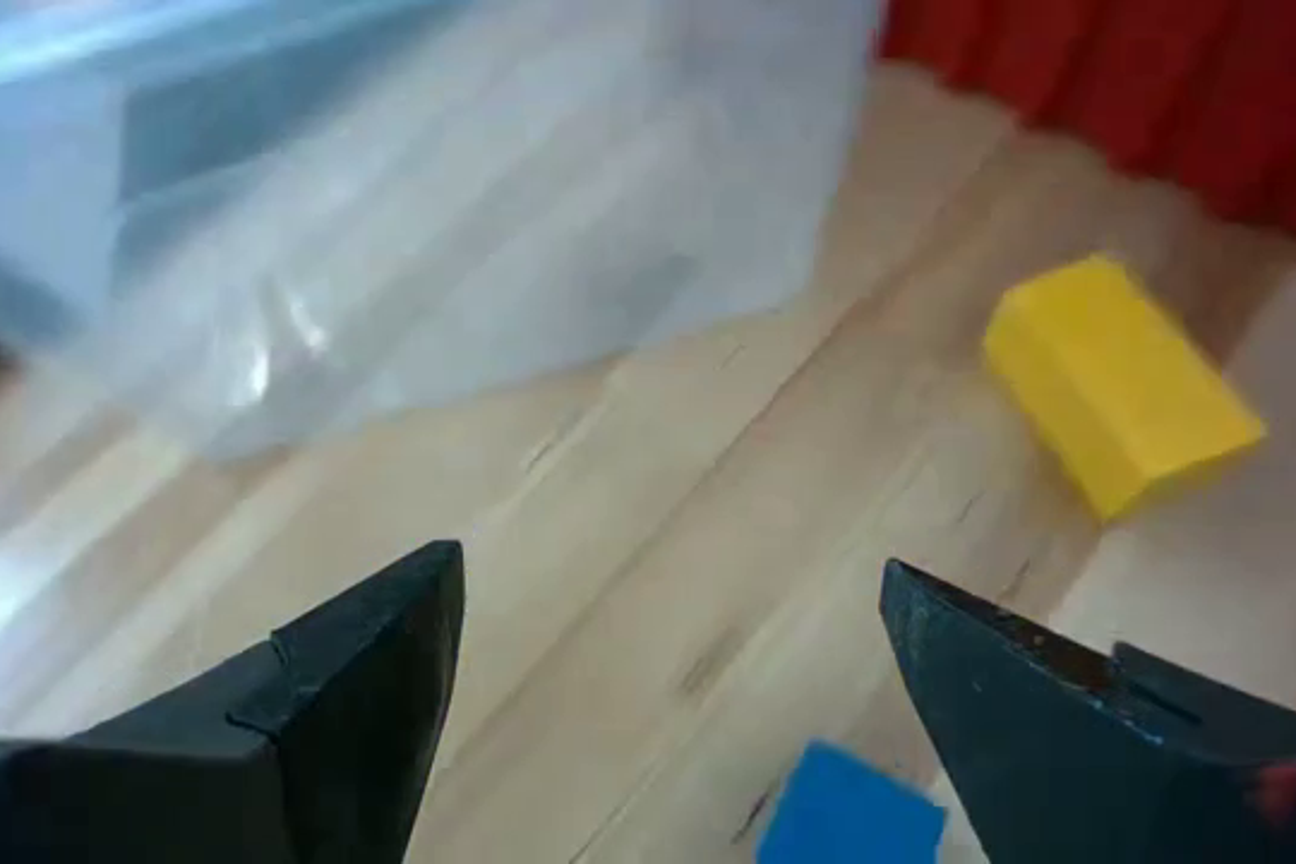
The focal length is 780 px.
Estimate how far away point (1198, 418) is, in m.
0.18
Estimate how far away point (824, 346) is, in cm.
24.1
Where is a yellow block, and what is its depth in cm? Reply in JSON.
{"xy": [1141, 416], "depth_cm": 18.6}
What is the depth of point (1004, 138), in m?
0.27
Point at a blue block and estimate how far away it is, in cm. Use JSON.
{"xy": [853, 817], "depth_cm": 15.8}
